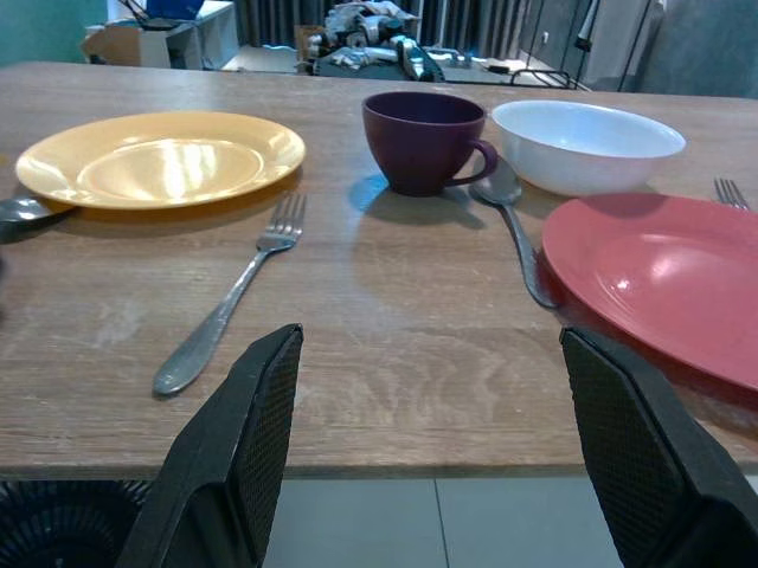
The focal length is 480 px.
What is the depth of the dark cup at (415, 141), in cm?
35.3
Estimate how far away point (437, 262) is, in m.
0.305
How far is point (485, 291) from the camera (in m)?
0.283
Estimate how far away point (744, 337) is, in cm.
25.0
